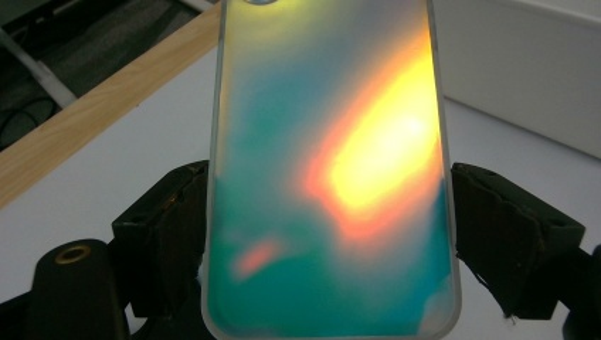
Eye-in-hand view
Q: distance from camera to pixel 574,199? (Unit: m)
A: 0.207 meters
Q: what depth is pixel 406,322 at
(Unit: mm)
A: 78 millimeters
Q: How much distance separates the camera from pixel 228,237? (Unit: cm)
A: 7.8 centimeters
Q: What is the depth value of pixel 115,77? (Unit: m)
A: 0.356 meters
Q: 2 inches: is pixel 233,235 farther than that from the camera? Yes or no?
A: yes
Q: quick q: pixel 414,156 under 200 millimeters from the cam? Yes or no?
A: yes
